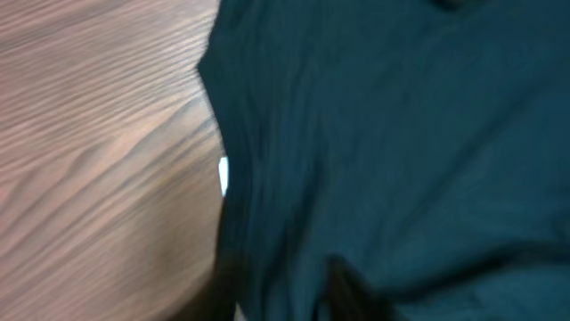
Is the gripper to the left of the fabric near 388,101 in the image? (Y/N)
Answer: Y
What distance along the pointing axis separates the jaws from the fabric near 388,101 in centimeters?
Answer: 17.6 cm
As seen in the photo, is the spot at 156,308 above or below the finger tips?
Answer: below
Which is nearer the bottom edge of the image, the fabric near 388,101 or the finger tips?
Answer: the finger tips
